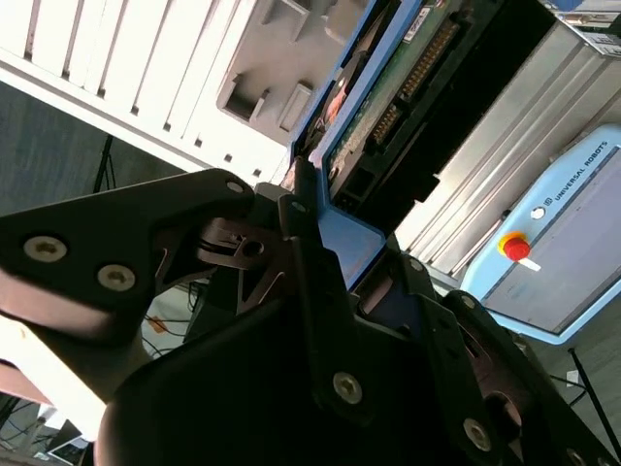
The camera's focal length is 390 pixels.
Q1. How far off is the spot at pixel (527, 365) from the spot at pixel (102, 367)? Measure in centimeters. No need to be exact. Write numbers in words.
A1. ten centimetres

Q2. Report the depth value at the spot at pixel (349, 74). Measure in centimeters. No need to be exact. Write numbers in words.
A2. nineteen centimetres

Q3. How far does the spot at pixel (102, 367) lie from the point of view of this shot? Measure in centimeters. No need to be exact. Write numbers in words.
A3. six centimetres

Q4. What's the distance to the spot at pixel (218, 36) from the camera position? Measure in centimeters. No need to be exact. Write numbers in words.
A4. forty-one centimetres

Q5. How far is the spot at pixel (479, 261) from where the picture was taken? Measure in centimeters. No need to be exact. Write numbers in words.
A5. fifty-one centimetres

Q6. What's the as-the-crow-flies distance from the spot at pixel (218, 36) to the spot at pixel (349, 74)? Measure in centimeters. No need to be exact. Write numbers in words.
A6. twenty-eight centimetres

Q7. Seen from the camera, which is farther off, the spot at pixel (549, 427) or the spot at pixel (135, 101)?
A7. the spot at pixel (135, 101)

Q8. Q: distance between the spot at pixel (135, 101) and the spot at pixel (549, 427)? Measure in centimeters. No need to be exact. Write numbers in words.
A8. forty-eight centimetres

